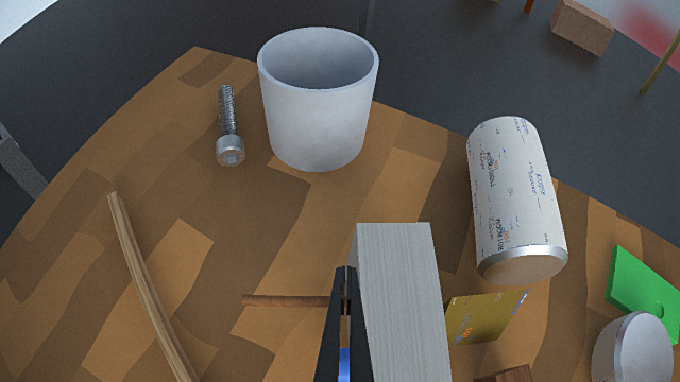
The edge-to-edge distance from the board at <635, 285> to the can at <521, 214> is 83 mm.
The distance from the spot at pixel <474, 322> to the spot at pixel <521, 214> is 74 mm.
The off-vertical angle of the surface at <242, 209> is 90°.
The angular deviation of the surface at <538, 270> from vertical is 0°.
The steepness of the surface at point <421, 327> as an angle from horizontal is 0°.
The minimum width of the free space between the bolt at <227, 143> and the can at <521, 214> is 183 mm.
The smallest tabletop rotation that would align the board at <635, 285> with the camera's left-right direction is 34°.
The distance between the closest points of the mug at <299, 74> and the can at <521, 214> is 87 mm.
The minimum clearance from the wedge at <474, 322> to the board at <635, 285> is 122 mm.
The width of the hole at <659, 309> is 19 mm.
